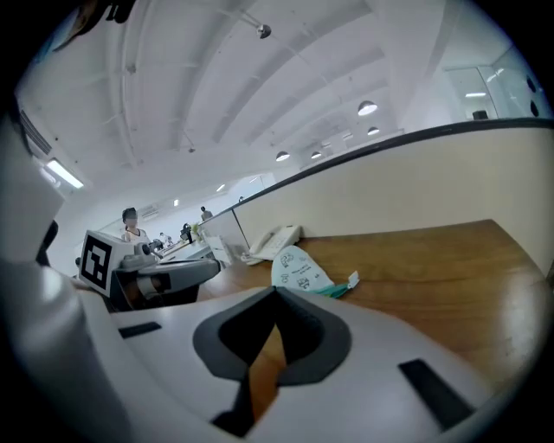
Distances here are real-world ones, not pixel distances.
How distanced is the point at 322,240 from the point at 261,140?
15.769 feet

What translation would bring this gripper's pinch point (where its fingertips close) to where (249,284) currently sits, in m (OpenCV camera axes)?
(-0.090, 0.155, 0.297)

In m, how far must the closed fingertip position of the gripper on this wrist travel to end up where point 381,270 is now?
0.282

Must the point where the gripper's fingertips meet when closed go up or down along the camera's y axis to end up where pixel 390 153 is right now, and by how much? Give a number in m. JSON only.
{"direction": "up", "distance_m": 0.247}

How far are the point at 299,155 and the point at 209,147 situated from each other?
377.5cm

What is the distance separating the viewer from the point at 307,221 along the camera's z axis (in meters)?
0.558

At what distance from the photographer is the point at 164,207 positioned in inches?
154.20

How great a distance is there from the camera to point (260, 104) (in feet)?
8.972

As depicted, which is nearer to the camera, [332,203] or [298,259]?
[298,259]

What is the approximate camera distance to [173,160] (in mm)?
2850

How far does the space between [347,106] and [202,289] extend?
5.552 meters

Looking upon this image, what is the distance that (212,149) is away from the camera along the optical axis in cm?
344.1

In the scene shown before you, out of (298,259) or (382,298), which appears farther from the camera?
(298,259)

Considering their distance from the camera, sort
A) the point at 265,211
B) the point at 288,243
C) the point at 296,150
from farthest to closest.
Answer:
the point at 296,150 > the point at 265,211 > the point at 288,243

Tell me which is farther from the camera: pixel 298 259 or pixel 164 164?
pixel 164 164

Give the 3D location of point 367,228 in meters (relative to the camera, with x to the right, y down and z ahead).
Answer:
(0.307, 0.025, 0.403)

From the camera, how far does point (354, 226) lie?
0.432 m

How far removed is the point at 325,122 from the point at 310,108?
3.097 feet

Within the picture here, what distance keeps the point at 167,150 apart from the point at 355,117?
6035mm

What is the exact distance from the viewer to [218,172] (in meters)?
3.833

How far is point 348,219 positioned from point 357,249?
4.97 inches

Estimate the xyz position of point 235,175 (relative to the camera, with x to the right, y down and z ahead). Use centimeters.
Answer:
(-150.7, -159.3, 422.4)

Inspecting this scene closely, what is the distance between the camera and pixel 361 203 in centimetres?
39.0

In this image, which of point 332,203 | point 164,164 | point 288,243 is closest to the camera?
point 332,203

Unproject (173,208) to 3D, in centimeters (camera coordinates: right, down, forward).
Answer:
(-400.2, -47.9, 417.2)

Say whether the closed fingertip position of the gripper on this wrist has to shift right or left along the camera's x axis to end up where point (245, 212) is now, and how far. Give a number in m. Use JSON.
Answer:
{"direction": "left", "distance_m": 0.214}

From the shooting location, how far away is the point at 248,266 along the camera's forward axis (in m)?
0.531
